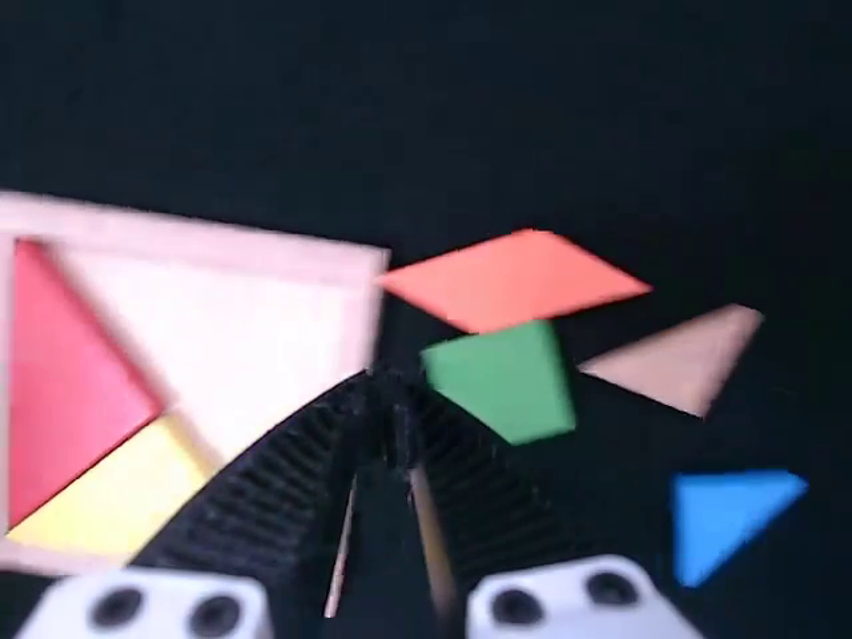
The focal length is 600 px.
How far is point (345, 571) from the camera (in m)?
0.197
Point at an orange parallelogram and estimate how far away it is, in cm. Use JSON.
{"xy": [513, 277], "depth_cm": 17.9}
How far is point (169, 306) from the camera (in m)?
0.187
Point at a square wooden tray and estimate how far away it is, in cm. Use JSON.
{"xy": [201, 229], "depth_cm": 18.1}
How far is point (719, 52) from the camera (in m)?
0.167
